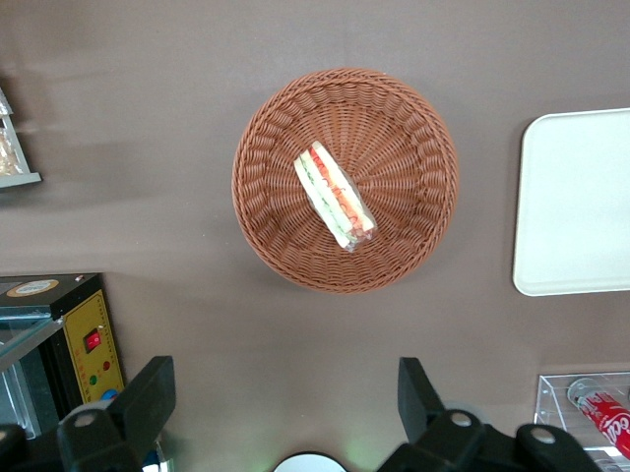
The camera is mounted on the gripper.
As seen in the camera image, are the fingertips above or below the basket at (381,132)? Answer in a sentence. In the camera image, the fingertips are below the basket at (381,132).
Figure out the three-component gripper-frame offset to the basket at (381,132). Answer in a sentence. To touch the basket, the robot must shift its gripper 101 millimeters to the right, 139 millimeters up and 380 millimeters forward.
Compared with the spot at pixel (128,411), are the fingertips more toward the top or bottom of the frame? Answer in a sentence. The fingertips are nearer the top of the frame than the spot at pixel (128,411).
